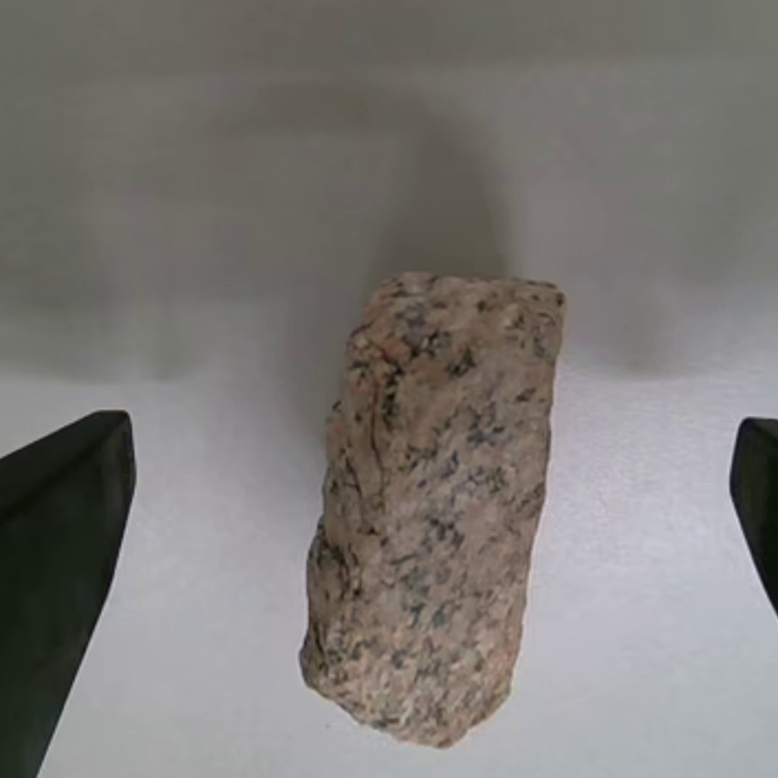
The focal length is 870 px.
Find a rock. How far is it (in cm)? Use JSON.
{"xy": [441, 417], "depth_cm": 8.3}
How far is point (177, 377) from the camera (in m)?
0.122
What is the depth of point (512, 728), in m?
0.142
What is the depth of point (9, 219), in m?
0.115
